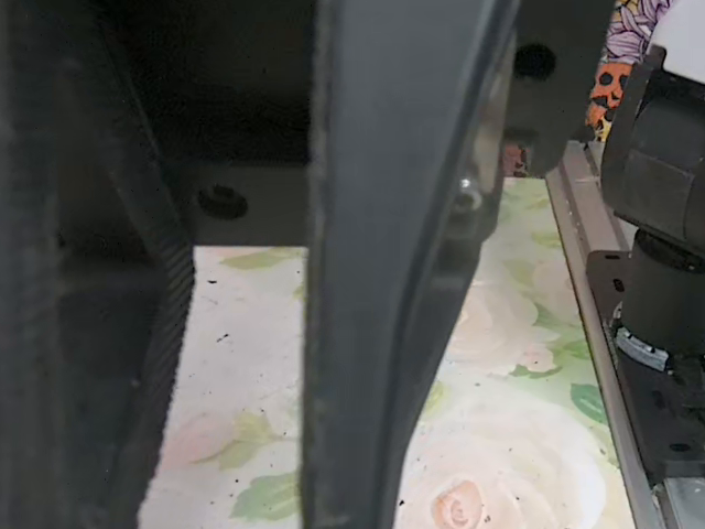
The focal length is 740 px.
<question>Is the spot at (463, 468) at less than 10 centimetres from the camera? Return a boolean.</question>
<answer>False</answer>
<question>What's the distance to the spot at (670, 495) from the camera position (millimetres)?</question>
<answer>327 millimetres</answer>
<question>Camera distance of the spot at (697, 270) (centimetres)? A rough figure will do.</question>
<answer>36 centimetres</answer>
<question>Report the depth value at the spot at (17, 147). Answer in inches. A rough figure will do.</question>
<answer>3 inches</answer>
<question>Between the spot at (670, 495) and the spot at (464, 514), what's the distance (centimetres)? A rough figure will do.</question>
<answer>10 centimetres</answer>
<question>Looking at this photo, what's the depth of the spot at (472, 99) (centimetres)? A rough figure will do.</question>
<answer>7 centimetres</answer>
